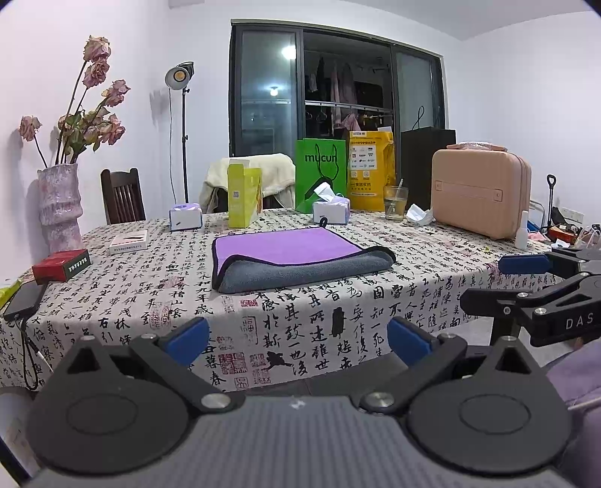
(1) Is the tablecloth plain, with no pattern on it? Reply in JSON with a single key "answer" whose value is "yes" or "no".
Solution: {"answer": "no"}
(2) I'd like the distance from the camera to the pink case near (481, 192).
Solution: Approximately 24.7 inches.
(3) Who's farther from the camera here, the green bag near (319, 173) or the vase near (60, 203)?
Solution: The green bag.
(4) Please determine whether the towel stand tissue boxes near (331, 212) is closer to the camera than point (260, 217).
Solution: Yes.
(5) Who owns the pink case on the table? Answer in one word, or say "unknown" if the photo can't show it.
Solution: Unknown
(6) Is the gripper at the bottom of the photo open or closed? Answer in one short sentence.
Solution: The gripper is open.
(7) What's the depth of the calligraphy cloth near (338, 300) in this frame?
Solution: Approximately 14.7 inches.
